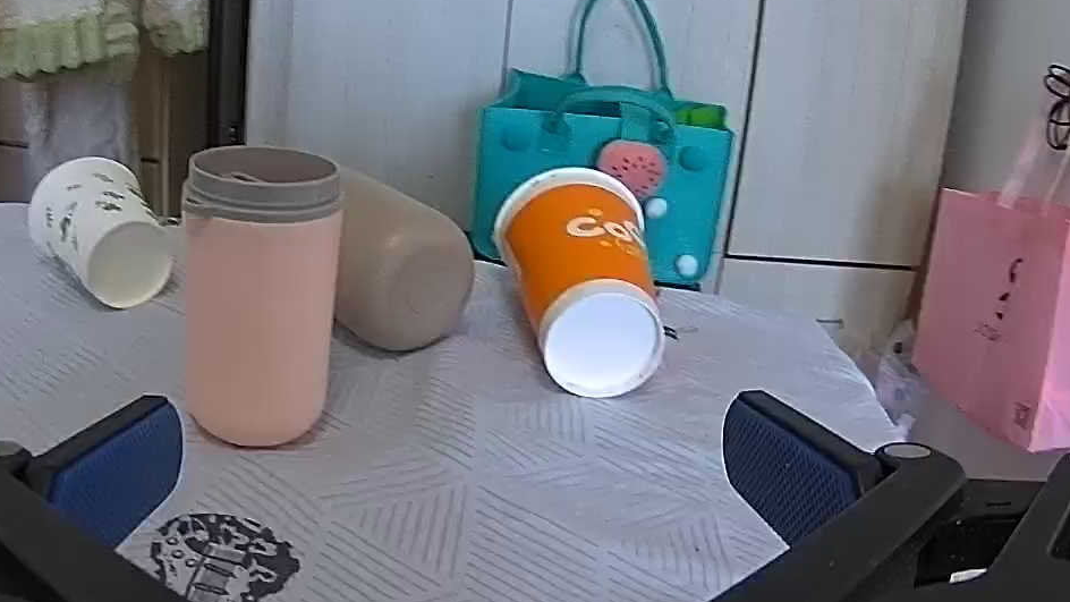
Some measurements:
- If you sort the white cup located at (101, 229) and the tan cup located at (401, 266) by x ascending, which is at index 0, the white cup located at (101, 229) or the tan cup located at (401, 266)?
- The white cup.
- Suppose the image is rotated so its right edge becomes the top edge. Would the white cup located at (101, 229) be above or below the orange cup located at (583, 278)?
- Below.
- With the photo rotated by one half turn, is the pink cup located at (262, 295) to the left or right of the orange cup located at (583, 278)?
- Right.
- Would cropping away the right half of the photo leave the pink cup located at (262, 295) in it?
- Yes.
